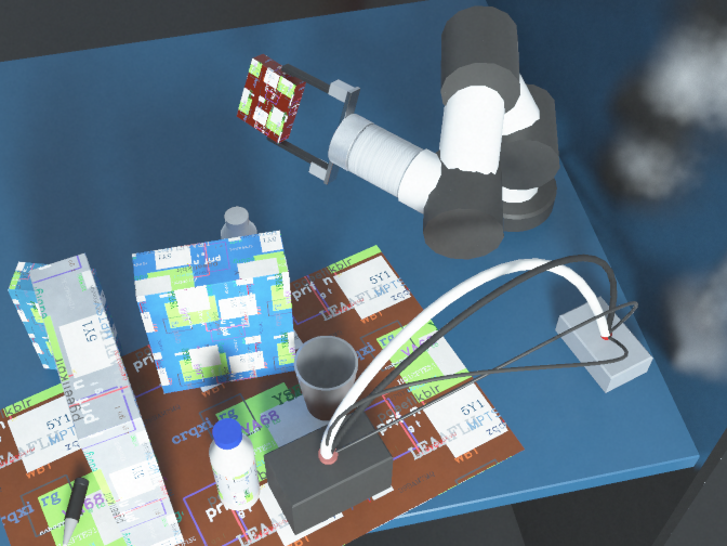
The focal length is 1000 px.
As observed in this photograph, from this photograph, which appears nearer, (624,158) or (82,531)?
(82,531)

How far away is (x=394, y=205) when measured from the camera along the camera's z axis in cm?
140.7

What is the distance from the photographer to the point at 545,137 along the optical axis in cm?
126.1

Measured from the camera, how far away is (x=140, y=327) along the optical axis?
1.278 m

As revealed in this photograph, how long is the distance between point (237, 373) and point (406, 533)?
0.964 meters

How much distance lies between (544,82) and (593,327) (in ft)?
1.366

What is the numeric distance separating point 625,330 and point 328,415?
0.382m

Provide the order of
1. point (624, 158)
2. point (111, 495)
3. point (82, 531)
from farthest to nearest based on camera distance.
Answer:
1. point (624, 158)
2. point (82, 531)
3. point (111, 495)

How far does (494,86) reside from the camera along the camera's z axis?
3.871ft

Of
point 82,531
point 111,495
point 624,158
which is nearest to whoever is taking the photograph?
point 111,495

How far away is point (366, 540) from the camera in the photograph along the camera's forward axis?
6.708ft

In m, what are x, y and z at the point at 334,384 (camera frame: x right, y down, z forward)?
(-0.035, 0.136, 1.223)

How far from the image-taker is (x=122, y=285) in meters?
1.318

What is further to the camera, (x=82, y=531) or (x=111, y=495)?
(x=82, y=531)

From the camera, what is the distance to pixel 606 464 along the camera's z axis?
1.172m

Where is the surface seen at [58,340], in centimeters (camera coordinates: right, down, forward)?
(-28.5, 6.3, 92.6)

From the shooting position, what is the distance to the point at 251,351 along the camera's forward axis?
1.186 meters

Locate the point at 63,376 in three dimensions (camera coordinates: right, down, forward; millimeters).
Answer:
(-274, 94, 903)

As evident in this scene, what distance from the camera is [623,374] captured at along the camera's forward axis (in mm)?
1209

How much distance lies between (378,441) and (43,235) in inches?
22.91

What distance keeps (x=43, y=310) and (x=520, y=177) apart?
64.2 cm

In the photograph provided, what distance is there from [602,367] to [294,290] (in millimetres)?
402
